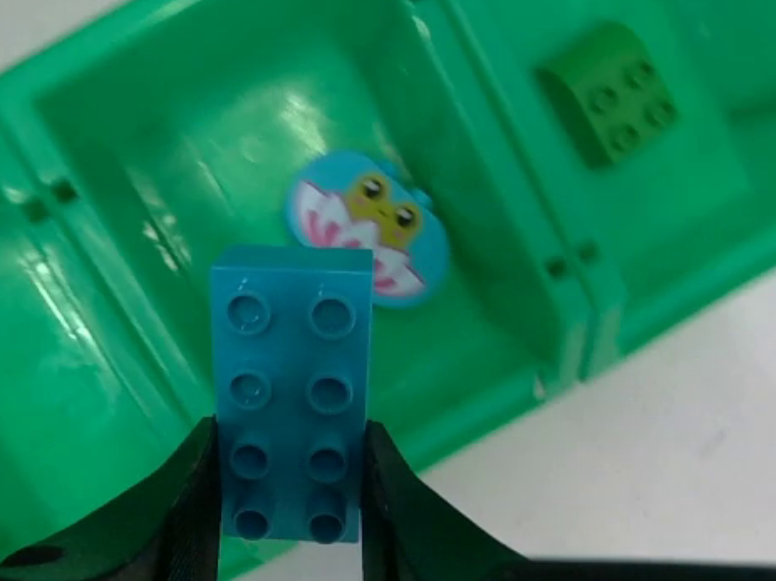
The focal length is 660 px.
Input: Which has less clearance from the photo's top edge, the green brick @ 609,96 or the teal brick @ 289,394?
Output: The green brick.
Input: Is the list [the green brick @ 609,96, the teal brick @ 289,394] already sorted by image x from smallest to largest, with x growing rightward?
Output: No.
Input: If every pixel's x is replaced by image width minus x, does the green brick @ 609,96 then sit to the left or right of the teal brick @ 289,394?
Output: Left.
